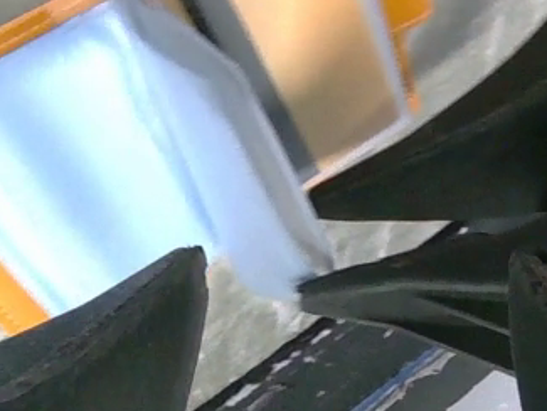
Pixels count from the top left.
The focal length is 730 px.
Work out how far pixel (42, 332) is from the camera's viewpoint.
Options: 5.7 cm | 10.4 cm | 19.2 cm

10.4 cm

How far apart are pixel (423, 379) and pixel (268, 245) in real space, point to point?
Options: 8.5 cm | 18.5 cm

18.5 cm

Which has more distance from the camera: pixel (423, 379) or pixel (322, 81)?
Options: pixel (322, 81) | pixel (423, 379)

pixel (423, 379)

